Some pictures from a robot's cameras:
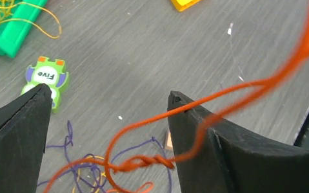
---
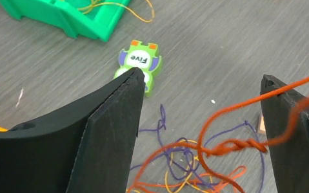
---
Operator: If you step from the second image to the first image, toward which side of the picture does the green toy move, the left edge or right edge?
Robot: left edge
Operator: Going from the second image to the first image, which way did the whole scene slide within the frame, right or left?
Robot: left
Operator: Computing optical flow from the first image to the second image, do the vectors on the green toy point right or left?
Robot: right
